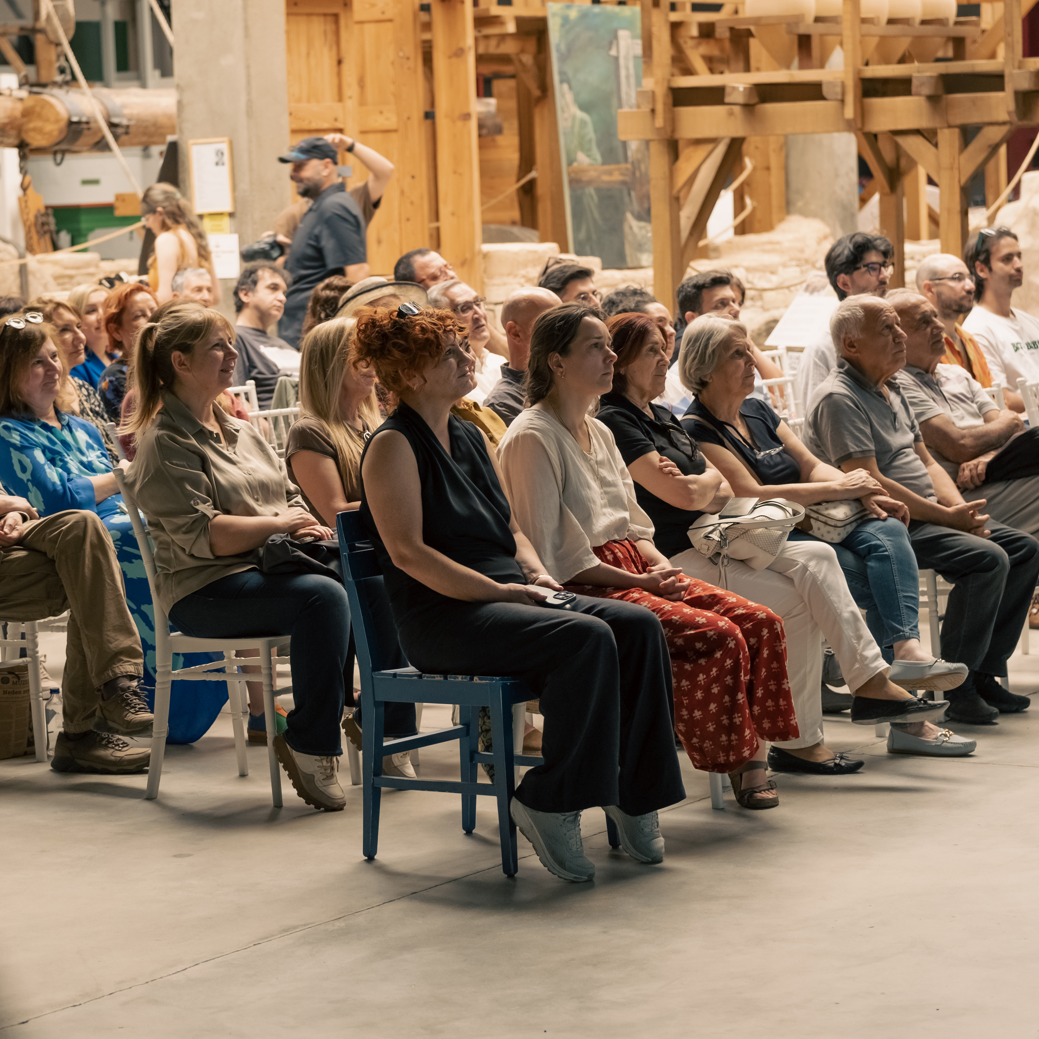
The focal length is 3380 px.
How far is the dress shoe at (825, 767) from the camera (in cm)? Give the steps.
Opposite edges: (768, 756), (863, 765)
True size parallel to the image plane ~ 26.8 cm
Size in pixels = sqrt((863 - 768)**2 + (765 - 756)**2) = 95 px
Depth = focal length * true size / size in pixels = 3380 * 26.8 / 95 = 953.5 cm
